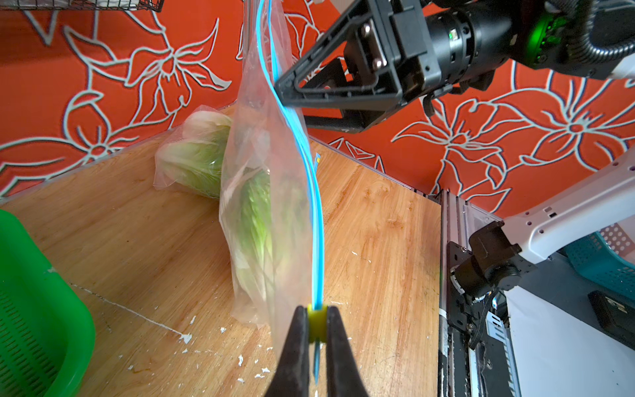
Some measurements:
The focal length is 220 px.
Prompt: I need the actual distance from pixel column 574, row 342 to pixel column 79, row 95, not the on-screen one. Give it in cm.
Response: ~103.9 cm

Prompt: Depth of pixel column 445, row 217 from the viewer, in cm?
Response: ~60.7 cm

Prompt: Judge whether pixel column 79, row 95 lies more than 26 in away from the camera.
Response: no

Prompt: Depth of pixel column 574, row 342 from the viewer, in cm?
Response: ~44.3 cm

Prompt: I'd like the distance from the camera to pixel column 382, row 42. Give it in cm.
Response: ~14.3 cm

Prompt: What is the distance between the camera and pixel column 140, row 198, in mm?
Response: ~413 mm

